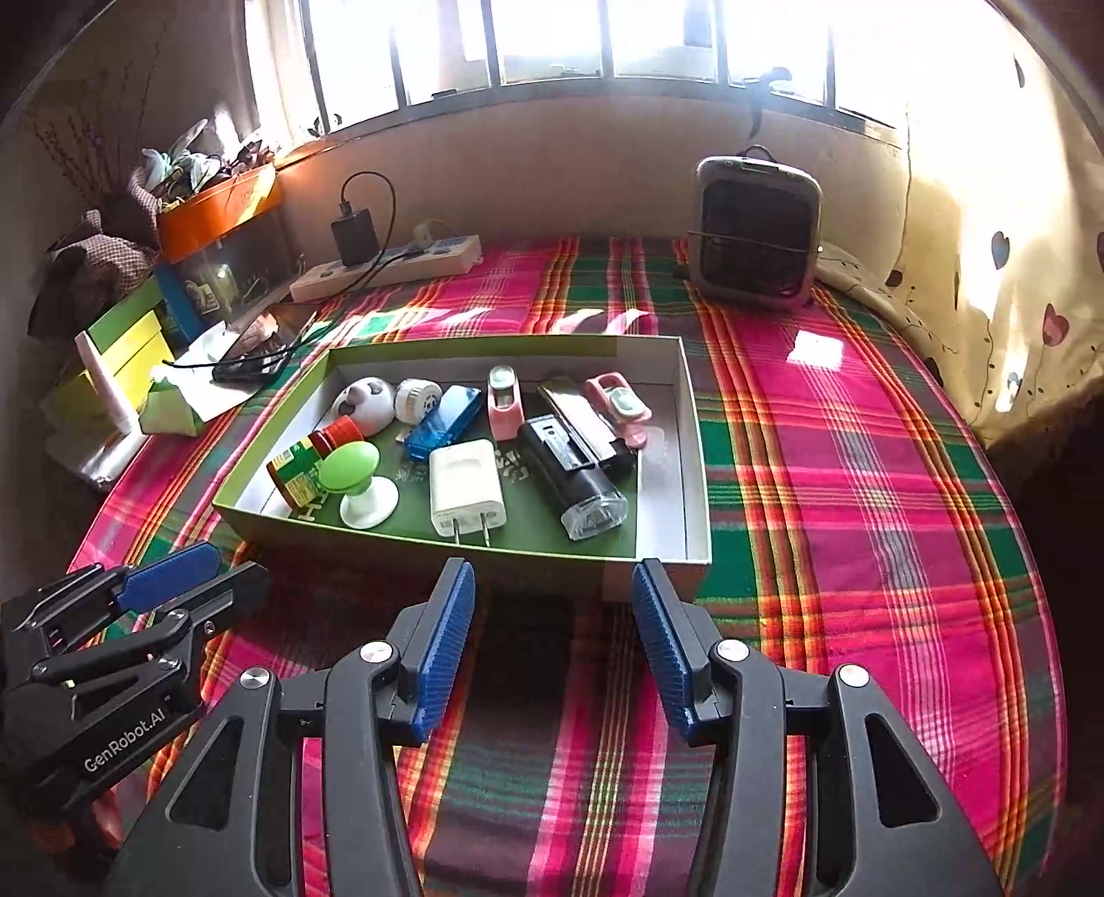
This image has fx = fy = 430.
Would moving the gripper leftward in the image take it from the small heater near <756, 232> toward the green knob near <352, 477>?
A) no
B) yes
B

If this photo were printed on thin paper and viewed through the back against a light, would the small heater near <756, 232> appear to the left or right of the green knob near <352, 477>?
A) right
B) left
B

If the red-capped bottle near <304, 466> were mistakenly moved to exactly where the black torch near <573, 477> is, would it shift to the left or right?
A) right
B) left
A

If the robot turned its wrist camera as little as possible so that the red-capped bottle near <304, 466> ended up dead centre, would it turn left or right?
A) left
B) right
A

